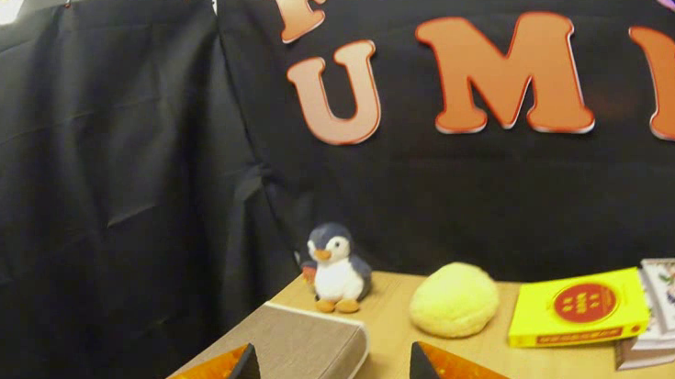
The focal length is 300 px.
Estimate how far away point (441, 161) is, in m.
0.703
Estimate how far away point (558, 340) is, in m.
0.394
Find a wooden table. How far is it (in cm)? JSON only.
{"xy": [568, 375], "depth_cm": 34.1}
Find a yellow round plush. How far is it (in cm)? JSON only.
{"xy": [454, 301], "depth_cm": 50.2}
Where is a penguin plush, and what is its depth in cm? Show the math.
Pixel: (336, 269)
Edges: (313, 276), (363, 259)
Apparent size = √((363 − 313)² + (276 − 259)²) = 53 px
True size ≈ 12.7 cm
Depth = focal length × true size / apparent size = 300 × 12.7 / 53 = 71.9 cm
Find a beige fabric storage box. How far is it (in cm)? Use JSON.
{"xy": [296, 365], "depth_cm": 33.9}
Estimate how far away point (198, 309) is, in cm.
92.7
